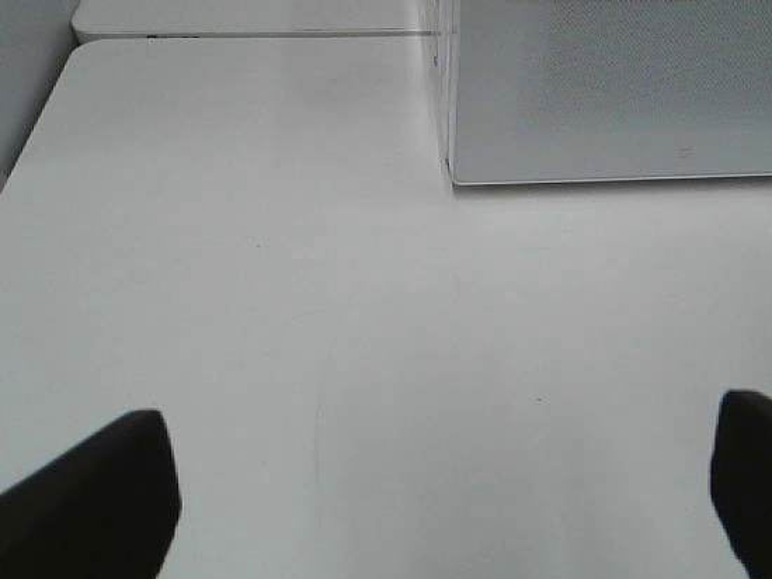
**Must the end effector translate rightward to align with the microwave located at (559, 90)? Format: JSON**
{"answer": true}

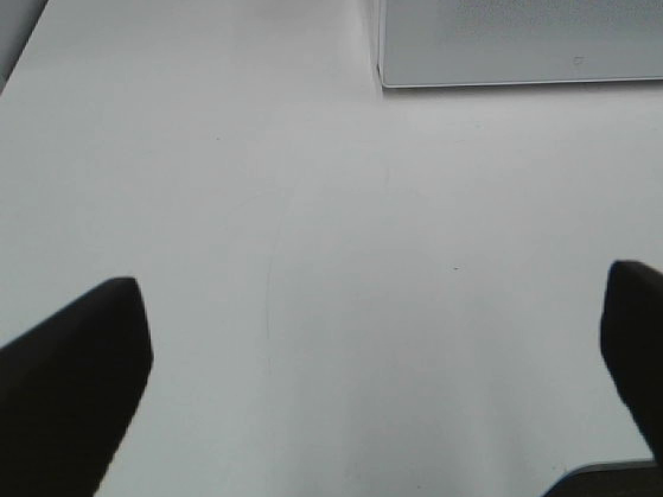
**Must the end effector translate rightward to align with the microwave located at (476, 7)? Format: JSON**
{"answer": true}

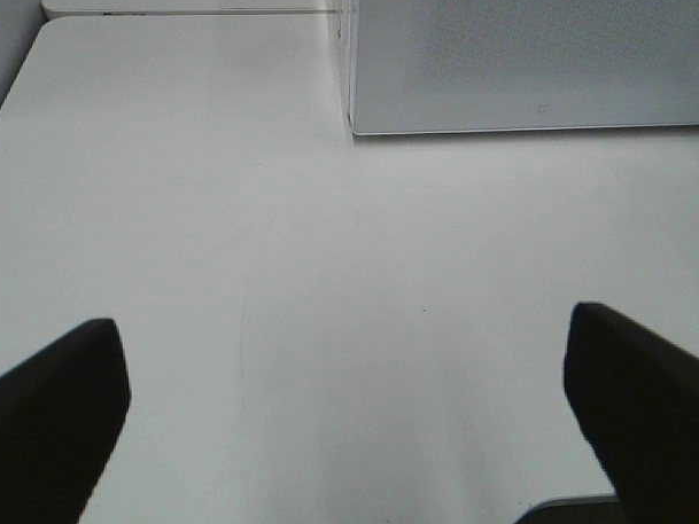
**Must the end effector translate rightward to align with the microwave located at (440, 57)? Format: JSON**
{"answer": true}

